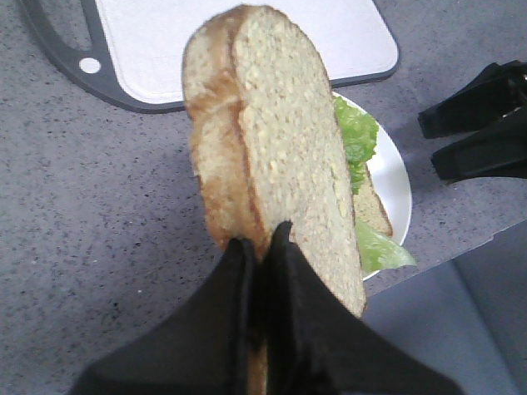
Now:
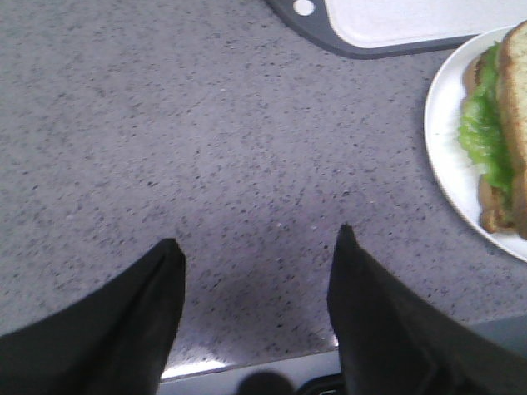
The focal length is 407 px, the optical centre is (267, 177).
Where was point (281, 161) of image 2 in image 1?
[66, 220]
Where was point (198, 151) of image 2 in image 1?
out of view
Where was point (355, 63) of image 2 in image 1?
[145, 117]
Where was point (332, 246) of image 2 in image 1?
[122, 301]
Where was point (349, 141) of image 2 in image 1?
[139, 192]
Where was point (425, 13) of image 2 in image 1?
hidden
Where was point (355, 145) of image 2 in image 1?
[146, 195]
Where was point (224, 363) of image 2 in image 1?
out of view
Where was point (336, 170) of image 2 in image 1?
[127, 223]
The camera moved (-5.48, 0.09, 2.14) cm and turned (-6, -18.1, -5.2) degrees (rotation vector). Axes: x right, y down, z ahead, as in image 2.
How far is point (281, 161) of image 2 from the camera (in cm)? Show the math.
Match in image 1: (66, 220)
Lens distortion: small
With the camera's turn undone = (66, 220) rotated by (6, 18.1, 5.2) degrees = (208, 164)
Shift in x = 208 − 281 = -73 px
Pixels from centre = 208 − 267 = -59 px
Depth = (focal length × move right − pixels from centre × move ahead) ÷ shift = (407 × (-5.48) − (-59) × 2.14) ÷ (-73) = (-2230.36 − (-126.26)) ÷ (-73) = -2104.1 ÷ (-73) = 28.8 cm
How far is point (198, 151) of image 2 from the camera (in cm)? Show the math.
Match in image 1: out of view, so can't triangulate
Estimated depth ≈ 29.5 cm
